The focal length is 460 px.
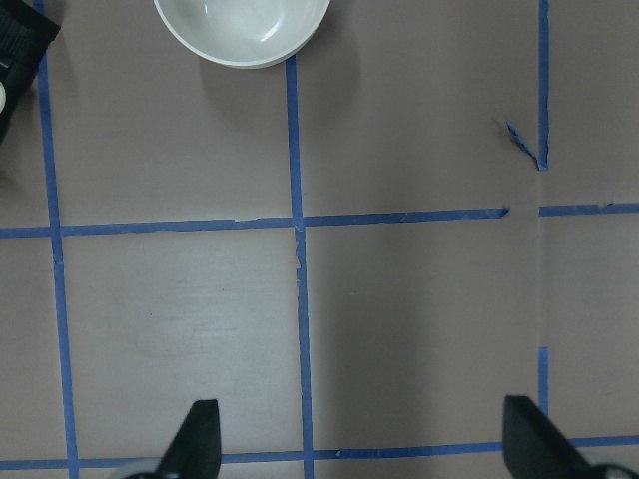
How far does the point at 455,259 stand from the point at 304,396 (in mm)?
205

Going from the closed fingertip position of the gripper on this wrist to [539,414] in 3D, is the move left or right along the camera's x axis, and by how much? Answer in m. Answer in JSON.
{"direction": "right", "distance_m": 0.049}

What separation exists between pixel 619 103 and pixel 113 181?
498 millimetres

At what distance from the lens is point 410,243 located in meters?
0.457

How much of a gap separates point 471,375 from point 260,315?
0.222 metres

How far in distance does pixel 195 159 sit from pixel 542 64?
34.7 centimetres

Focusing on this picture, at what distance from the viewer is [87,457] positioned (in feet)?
1.550

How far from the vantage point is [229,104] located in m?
0.447

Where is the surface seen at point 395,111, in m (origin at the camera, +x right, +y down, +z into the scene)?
(0.071, -0.126, 0.448)

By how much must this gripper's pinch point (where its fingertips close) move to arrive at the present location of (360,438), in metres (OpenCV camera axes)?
(0.027, 0.144, 0.312)

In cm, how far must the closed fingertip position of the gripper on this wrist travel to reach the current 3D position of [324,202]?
30.9

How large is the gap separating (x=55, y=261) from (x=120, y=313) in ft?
0.267

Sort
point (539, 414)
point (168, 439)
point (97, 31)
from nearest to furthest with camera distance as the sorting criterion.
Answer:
1. point (539, 414)
2. point (97, 31)
3. point (168, 439)

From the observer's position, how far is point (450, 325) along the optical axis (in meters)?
0.464

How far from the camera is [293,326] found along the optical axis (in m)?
0.464

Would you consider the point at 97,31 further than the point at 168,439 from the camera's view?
No

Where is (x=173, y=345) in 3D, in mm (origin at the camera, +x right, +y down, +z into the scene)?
(-149, 105, 464)

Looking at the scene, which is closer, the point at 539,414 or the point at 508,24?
the point at 539,414

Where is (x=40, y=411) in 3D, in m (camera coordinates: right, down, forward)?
(-0.286, 0.173, 0.469)

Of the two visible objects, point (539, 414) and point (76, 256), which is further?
point (76, 256)

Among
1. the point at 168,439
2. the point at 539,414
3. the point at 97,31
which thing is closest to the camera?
the point at 539,414

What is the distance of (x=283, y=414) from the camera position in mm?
470

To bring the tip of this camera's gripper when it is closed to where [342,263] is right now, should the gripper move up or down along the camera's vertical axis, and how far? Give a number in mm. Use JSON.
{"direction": "up", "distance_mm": 35}

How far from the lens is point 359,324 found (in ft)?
1.521

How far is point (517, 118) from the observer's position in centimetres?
44.8

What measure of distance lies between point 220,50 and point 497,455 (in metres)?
0.478

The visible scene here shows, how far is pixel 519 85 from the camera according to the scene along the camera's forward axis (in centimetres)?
44.6
